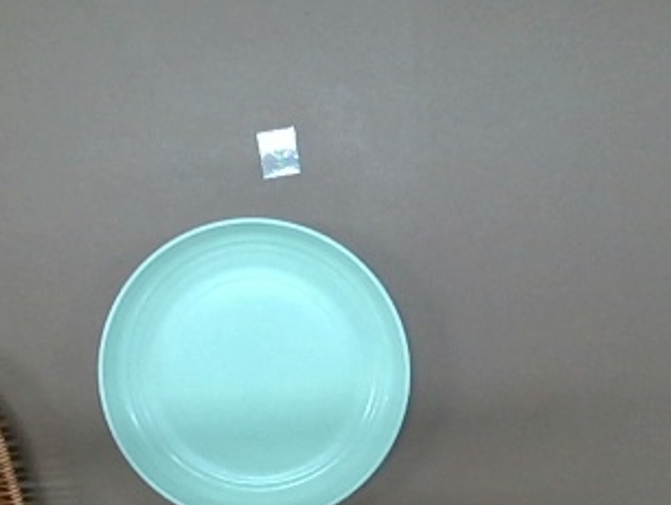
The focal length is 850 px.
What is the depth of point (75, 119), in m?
0.548
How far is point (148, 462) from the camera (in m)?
0.559
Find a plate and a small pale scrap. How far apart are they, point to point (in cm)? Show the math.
Plate: at (253, 348), depth ≈ 55.8 cm
Small pale scrap: at (277, 143), depth ≈ 54.4 cm
Gap across the image ≈ 13.1 cm
Depth gap = 55.8 - 54.4 = 1.4 cm
Straight-line distance = √(gap across the image² + depth gap²) = √(13.1² + 1.4²) = 13.2 cm
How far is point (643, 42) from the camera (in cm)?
52.5
